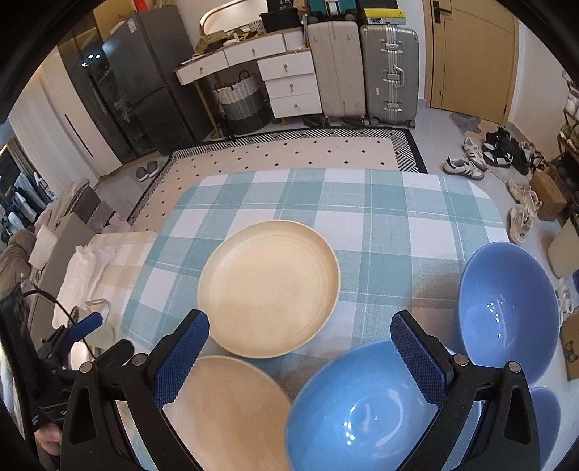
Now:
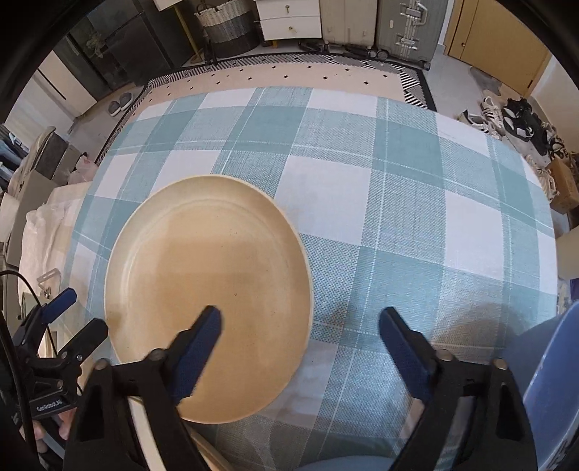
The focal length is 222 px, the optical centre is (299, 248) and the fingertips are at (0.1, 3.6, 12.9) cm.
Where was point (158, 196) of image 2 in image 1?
[240, 233]
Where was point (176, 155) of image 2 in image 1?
[243, 212]
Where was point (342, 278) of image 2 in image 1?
[353, 268]
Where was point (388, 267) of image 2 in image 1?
[378, 260]
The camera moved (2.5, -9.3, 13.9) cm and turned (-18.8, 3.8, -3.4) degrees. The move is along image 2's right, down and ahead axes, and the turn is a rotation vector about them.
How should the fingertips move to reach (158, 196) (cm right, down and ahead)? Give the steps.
In image 1: (240, 233)
Lens distortion: too large to triangulate
Depth by eye ≈ 18.3 cm
Right of the camera ≈ -14.0 cm
Down from the camera ≈ -5.1 cm
Offset = (right, down, depth) − fingertips = (-14.0, -5.1, 18.3) − (0.1, 3.6, 12.9) = (-14.1, -8.7, 5.4) cm
If I closed now, would that point be between the fingertips? no
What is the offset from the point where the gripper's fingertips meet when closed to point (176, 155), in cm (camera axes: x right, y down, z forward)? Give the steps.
In image 1: (243, 212)
Lens distortion: too large to triangulate
Depth by eye ≈ 22.2 cm
Right of the camera ≈ -15.0 cm
Down from the camera ≈ -11.2 cm
Offset = (right, down, depth) − fingertips = (-15.0, -11.2, 22.2) − (0.1, 3.6, 12.9) = (-15.1, -14.8, 9.3) cm
If I closed now, would that point be between the fingertips? no
